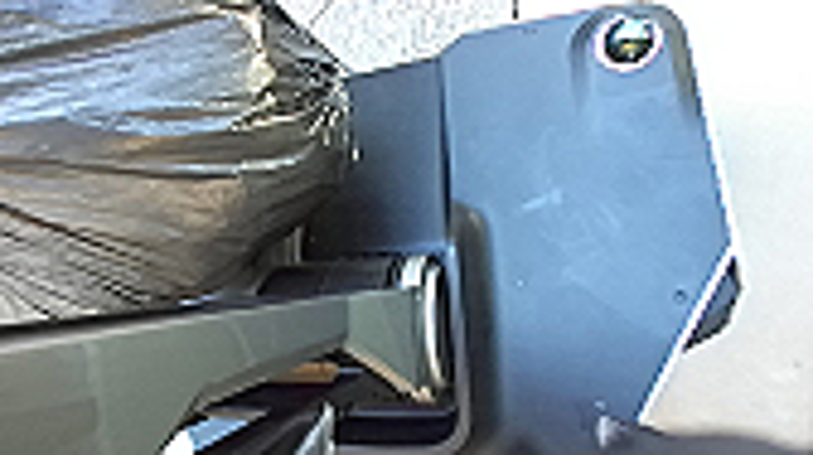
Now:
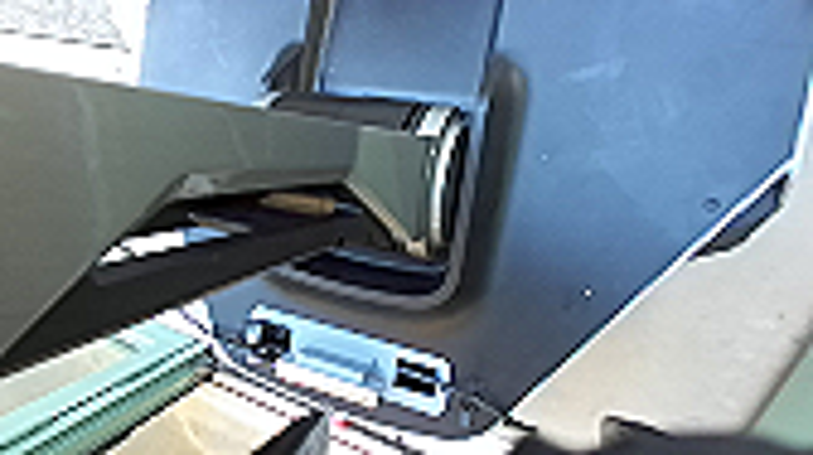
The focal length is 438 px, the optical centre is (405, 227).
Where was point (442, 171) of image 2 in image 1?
[430, 316]
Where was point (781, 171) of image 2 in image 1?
[728, 256]
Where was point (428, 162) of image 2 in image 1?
[415, 311]
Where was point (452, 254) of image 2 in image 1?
[457, 392]
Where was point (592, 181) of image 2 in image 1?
[568, 296]
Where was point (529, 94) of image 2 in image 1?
[491, 230]
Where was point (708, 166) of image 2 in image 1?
[665, 263]
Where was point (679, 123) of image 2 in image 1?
[626, 231]
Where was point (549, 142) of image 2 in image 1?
[520, 269]
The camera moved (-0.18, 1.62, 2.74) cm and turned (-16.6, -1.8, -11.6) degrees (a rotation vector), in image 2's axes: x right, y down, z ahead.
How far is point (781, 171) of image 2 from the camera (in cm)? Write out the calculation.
In image 1: (728, 256)
Lens distortion: small
With the camera's turn undone = (728, 256) rotated by (16.6, 1.8, 11.6) degrees = (750, 196)
Parallax in x = 750 - 781 = -31 px
Pixels from centre = 750 - 405 = 345 px
Depth = (focal length × move right - pixels from centre × move ahead) / parallax = (438 × (-0.18) - 345 × 2.74) / (-31) = (-78.84 - 945.3) / (-31) = -1024.14 / (-31) = 33.0 cm
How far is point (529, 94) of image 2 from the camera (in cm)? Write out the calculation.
In image 1: (491, 230)
Lens distortion: small
With the camera's turn undone = (491, 230) rotated by (16.6, 1.8, 11.6) degrees = (519, 120)
Parallax in y = 120 - 94 = 26 px
Pixels from centre = 120 - 227 = -107 px
Depth = (focal length × move down - pixels from centre × move ahead) / parallax = (438 × 1.62 - (-107) × 2.74) / 26 = (709.56 - (-293.18)) / 26 = 1002.74 / 26 = 38.6 cm
